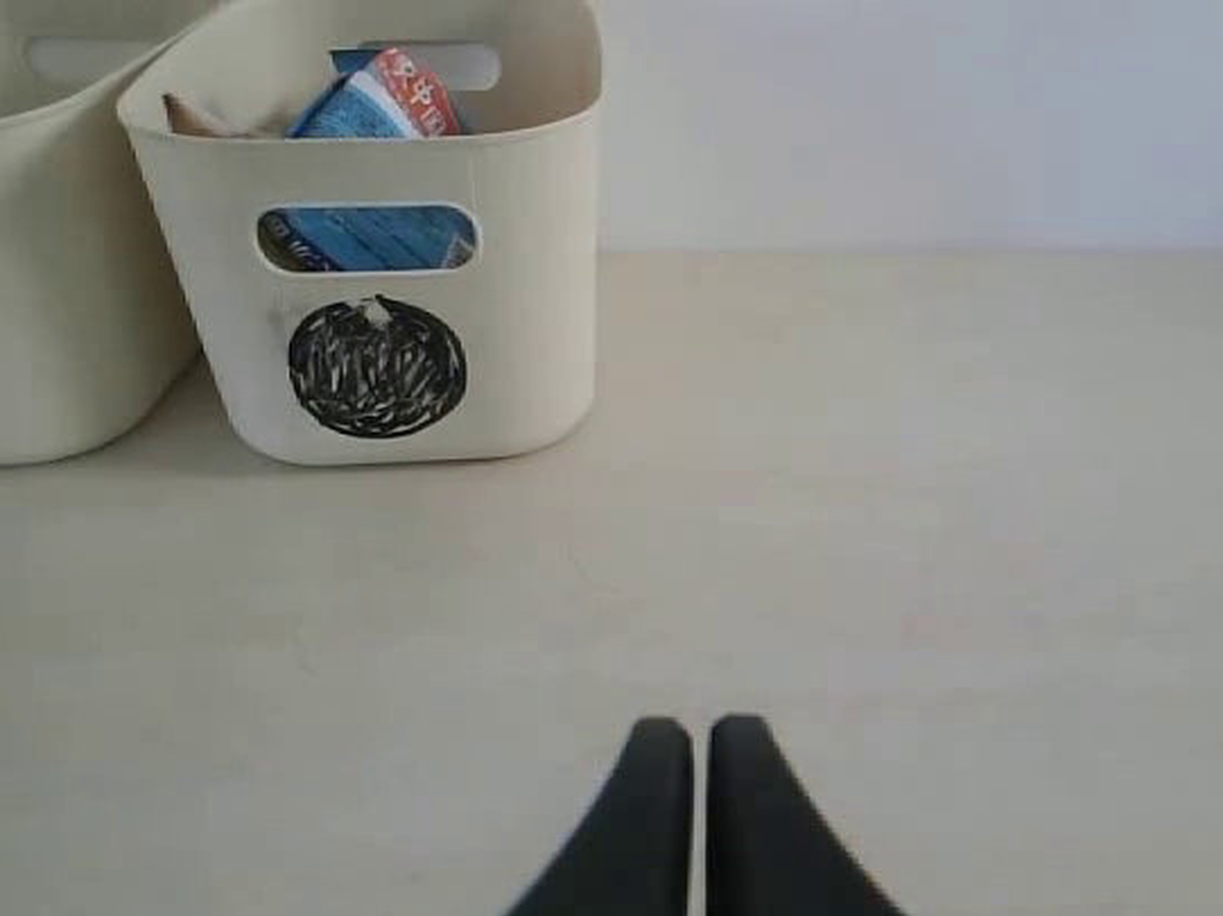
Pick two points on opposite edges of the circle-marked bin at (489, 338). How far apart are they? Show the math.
Physical size ≈ 15.7 cm
Edges: (166, 232), (595, 232)
Apparent size = 595 − 166 = 429 px
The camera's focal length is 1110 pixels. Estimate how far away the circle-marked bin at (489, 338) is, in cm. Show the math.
Depth = focal length × physical size ÷ apparent size = 1110 × 15.7 ÷ 429 = 40.6 cm
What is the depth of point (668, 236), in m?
0.658
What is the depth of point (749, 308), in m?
0.609
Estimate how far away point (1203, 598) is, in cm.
41.3
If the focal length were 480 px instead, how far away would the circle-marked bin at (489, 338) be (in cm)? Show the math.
Depth = focal length × physical size ÷ apparent size = 480 × 15.7 ÷ 429 = 17.6 cm
